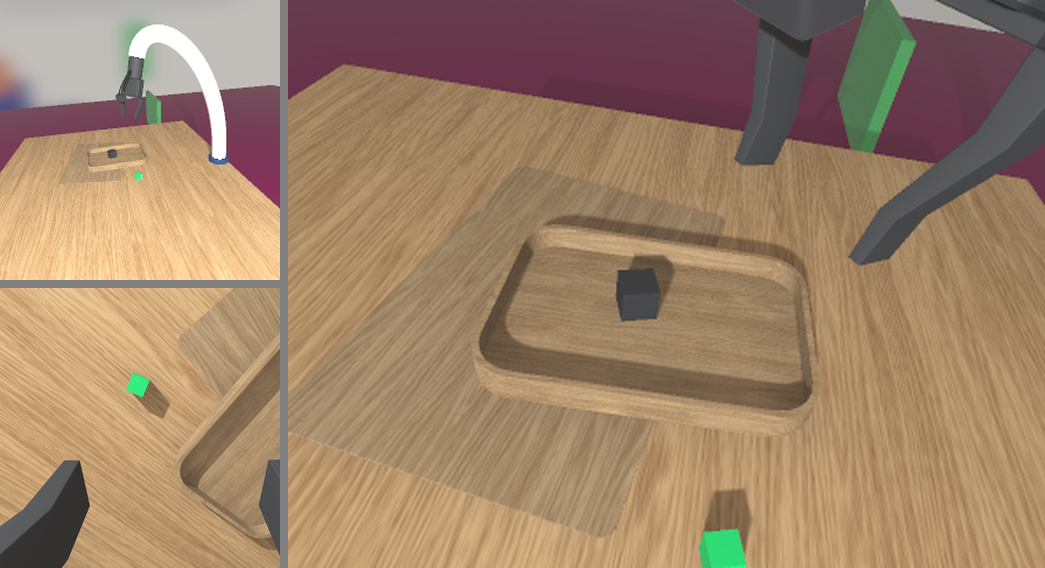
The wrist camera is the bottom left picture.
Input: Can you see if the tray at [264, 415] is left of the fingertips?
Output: no
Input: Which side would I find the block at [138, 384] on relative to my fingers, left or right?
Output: left
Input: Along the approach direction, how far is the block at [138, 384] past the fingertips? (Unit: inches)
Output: 9.4
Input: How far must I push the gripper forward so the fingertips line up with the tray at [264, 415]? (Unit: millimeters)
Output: 256
